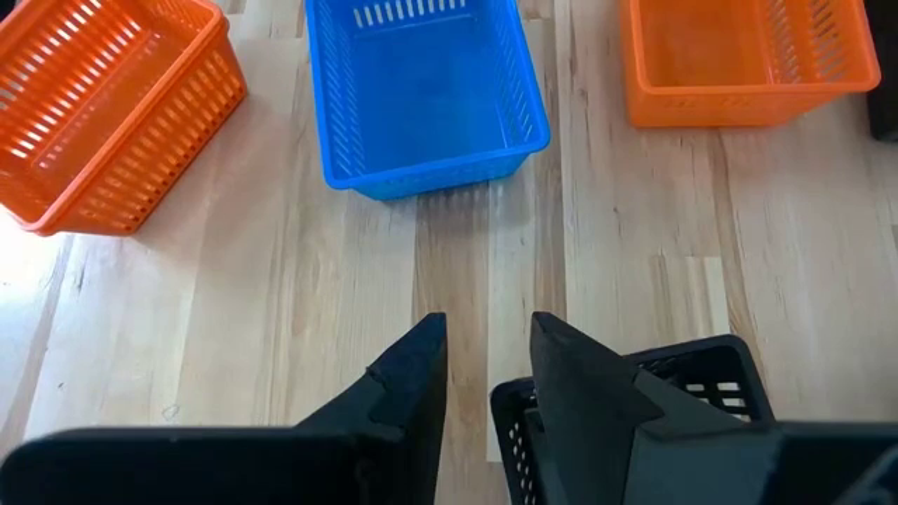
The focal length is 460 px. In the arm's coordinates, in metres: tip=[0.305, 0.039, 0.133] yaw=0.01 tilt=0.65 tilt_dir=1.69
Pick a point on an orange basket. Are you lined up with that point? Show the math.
Orange basket: at (122, 84)
Going straight down, the gripper lands at: (495, 369)
Offset right in the image ~ -0.257 m
Offset up in the image ~ 0.198 m
Image right, in the arm's axes = (cos(yaw), sin(yaw)) = (cos(0.01), sin(0.01)) = (1.000, 0.010)
Image up, in the arm's axes = (-sin(yaw), cos(yaw)) = (-0.010, 1.000)
Move = offset right * image right + offset up * image up = -0.257 * (1.000, 0.010) + 0.198 * (-0.010, 1.000) = (-0.259, 0.195) m
Target = tip + move = (0.305, 0.039) + (-0.259, 0.195) = (0.046, 0.234) m
Length of the move = sqrt((-0.259)**2 + 0.195**2) = 0.324 m
Lined up (within 0.02 m)? 0.324 >= 0.02, so no
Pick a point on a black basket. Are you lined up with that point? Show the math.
Black basket: at (706, 365)
Going straight down, the gripper lands at: (495, 369)
Offset right in the image ~ 0.096 m
Offset up in the image ~ -0.002 m
Image right, in the arm's axes = (cos(yaw), sin(yaw)) = (cos(0.01), sin(0.01)) = (1.000, 0.010)
Image up, in the arm's axes = (-sin(yaw), cos(yaw)) = (-0.010, 1.000)
Move = offset right * image right + offset up * image up = 0.096 * (1.000, 0.010) + (-0.002) * (-0.010, 1.000) = (0.096, -0.001) m
Target = tip + move = (0.305, 0.039) + (0.096, -0.001) = (0.401, 0.038) m
Length of the move = sqrt(0.096**2 + (-0.001)**2) = 0.096 m
Lined up (within 0.02 m)? 0.096 >= 0.02, so no
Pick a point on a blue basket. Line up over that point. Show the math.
Blue basket: at (428, 104)
Going straight down, the gripper lands at: (495, 369)
Offset right in the image ~ -0.038 m
Offset up in the image ~ 0.171 m
Image right, in the arm's axes = (cos(yaw), sin(yaw)) = (cos(0.01), sin(0.01)) = (1.000, 0.010)
Image up, in the arm's axes = (-sin(yaw), cos(yaw)) = (-0.010, 1.000)
Move = offset right * image right + offset up * image up = -0.038 * (1.000, 0.010) + 0.171 * (-0.010, 1.000) = (-0.040, 0.171) m
Target = tip + move = (0.305, 0.039) + (-0.040, 0.171) = (0.265, 0.210) m
Length of the move = sqrt((-0.040)**2 + 0.171**2) = 0.176 m
Lined up before the move (within 0.02 m)? 0.176 >= 0.02, so no
